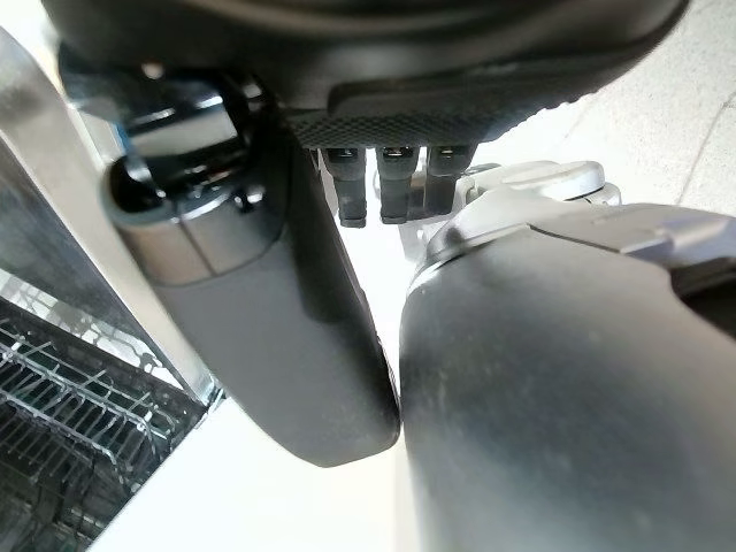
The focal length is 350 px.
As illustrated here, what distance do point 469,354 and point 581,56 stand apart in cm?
4.7

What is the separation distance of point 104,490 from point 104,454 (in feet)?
0.151

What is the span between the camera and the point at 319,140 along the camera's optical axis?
0.215ft

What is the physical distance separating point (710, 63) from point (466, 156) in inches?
30.21

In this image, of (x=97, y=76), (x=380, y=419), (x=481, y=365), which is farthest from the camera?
(x=380, y=419)

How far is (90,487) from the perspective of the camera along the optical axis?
1.475 ft

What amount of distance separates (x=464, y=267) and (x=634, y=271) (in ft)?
0.123

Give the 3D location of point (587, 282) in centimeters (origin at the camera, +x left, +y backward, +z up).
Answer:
(-4.0, -6.3, 0.1)

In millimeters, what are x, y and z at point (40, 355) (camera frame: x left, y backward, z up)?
(448, -476, -94)

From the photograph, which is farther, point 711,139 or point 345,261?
point 711,139

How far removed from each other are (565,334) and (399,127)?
0.144 ft

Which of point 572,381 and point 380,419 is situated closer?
point 572,381

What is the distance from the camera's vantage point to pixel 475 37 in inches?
1.65

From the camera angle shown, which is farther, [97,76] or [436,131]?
[436,131]

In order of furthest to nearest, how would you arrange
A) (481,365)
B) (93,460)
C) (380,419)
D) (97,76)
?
(93,460) → (380,419) → (481,365) → (97,76)

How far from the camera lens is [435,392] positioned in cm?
6.7

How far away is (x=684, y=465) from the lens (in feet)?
0.122

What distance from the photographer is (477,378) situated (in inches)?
2.38

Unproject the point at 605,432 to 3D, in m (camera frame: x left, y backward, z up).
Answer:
(-0.030, -0.043, -0.018)

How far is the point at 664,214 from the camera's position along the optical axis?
0.082 metres

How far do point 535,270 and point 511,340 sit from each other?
2.1 cm

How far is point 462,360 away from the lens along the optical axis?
65 millimetres

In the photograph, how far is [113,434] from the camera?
48.3cm
